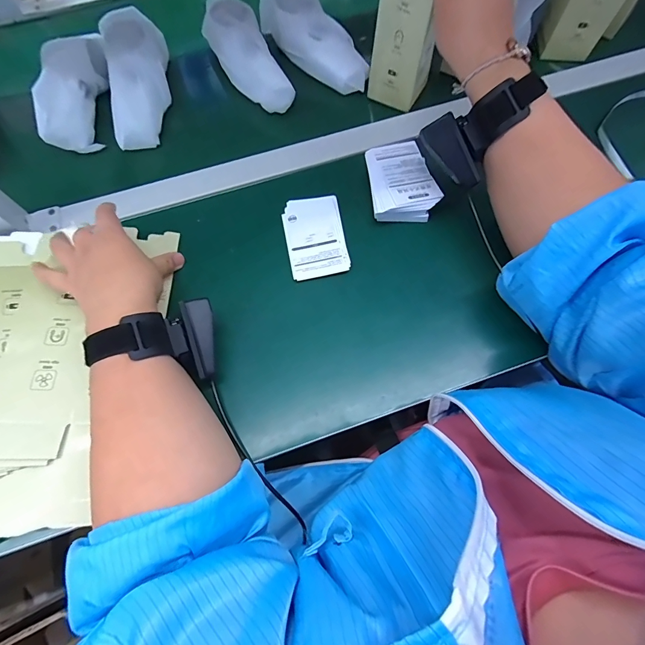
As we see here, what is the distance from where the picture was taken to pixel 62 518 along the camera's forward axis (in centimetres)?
28.3

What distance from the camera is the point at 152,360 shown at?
28.0 cm

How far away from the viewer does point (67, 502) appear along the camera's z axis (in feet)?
0.94

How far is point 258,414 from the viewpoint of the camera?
1.086 feet

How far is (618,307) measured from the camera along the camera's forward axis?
0.801 ft

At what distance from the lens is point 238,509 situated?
0.841ft

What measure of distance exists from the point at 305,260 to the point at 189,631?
0.30m

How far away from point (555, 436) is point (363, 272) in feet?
0.74

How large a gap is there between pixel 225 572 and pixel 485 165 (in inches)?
15.40

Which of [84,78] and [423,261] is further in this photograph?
[84,78]

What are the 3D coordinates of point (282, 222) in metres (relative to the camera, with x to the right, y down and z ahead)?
(-0.045, -0.111, 0.401)

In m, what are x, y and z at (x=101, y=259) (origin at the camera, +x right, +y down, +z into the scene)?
(-0.183, -0.052, 0.298)

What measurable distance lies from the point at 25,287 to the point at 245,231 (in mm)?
219

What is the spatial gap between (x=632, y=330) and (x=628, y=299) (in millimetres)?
20

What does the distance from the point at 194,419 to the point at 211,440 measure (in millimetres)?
22

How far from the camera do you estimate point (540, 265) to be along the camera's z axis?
29.4 cm

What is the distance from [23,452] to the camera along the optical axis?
0.29m

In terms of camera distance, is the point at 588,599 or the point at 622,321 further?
the point at 622,321

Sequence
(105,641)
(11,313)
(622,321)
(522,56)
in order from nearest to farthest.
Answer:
(105,641) < (622,321) < (522,56) < (11,313)

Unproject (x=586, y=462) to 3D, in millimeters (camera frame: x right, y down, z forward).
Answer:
(141, 75, 191)

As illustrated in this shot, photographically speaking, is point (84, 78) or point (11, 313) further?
point (84, 78)

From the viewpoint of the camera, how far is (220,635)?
191 mm

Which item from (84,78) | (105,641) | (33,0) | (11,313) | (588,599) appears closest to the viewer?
(588,599)
